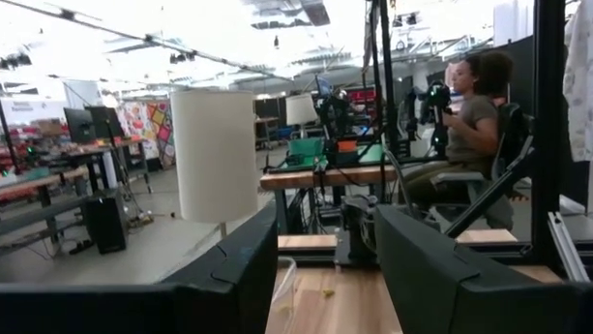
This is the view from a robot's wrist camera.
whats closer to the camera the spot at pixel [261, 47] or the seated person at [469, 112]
Of the two, the spot at pixel [261, 47] and the seated person at [469, 112], the one nearest the camera is the seated person at [469, 112].
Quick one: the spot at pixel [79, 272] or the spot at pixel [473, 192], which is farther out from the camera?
Of the pair the spot at pixel [473, 192] and the spot at pixel [79, 272], the one farther out is the spot at pixel [79, 272].
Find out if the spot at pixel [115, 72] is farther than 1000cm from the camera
No.
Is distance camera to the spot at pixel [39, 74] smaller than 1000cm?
Yes.
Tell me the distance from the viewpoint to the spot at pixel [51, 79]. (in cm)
The distance from the camera to the spot at pixel [51, 79] comes out to 446cm.
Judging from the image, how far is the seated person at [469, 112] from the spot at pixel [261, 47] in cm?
The seated person at [469, 112] and the spot at pixel [261, 47] sit about 395cm from each other.
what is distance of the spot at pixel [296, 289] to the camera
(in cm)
Judging by eye, the spot at pixel [296, 289] is 64cm from the camera.
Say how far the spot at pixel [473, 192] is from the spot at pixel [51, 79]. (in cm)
A straight line from the spot at pixel [473, 192] to the spot at pixel [51, 79] would be 542cm long.
